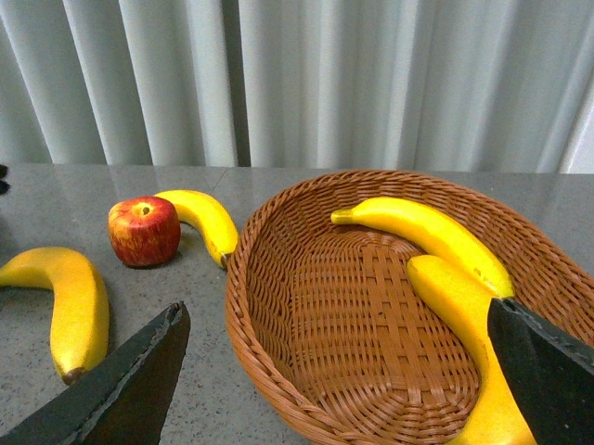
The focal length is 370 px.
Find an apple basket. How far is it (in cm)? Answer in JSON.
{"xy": [337, 342], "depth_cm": 28.2}
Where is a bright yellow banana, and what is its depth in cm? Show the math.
Pixel: (415, 222)
Opposite edges: (358, 204), (504, 268)
Size in pixels = √((504 - 358)² + (268 - 204)²) = 159 px
Actual size ≈ 15.5 cm
Depth = focal length · actual size / size in pixels = 370 · 15.5 / 159 = 36.1 cm
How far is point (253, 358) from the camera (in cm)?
19.6
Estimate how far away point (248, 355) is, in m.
0.20
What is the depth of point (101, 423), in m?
0.06
